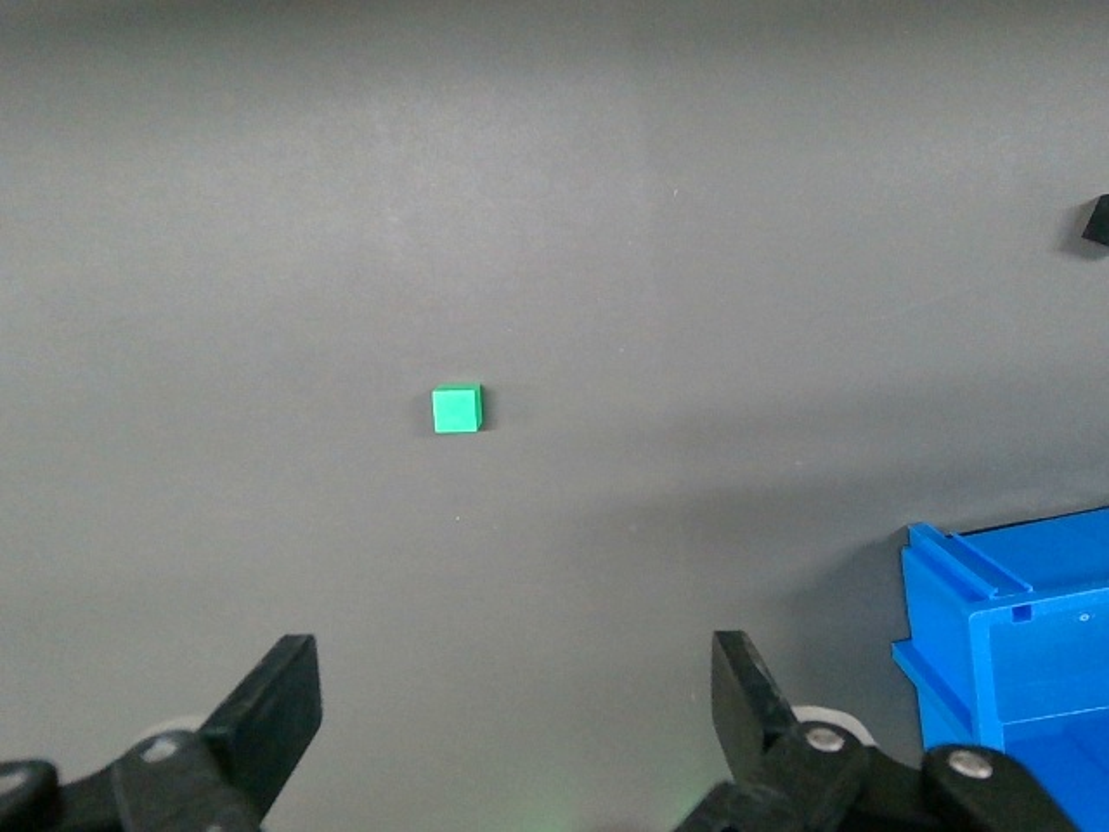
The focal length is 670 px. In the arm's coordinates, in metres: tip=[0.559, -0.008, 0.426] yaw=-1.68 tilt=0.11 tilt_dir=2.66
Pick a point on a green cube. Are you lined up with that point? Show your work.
Green cube: pixel (456, 403)
Spot straight below the gripper: (568, 400)
Gap right in the image ≈ -0.092 m
Gap up in the image ≈ 0.003 m
Image right, in the arm's axes = (cos(yaw), sin(yaw)) = (cos(-1.68), sin(-1.68)) = (-0.109, -0.994)
Image up, in the arm's axes = (-sin(yaw), cos(yaw)) = (0.994, -0.109)
Move = gap right · image right + gap up · image up = -0.092 · (-0.109, -0.994) + 0.003 · (0.994, -0.109) = (0.013, 0.091) m
New position = tip + move = (0.559, -0.008) + (0.013, 0.091) = (0.572, 0.083) m
Length of the move = √(0.013² + 0.091²) = 0.092 m
Lined up (within 0.02 m)? 0.092 ≥ 0.02, so no
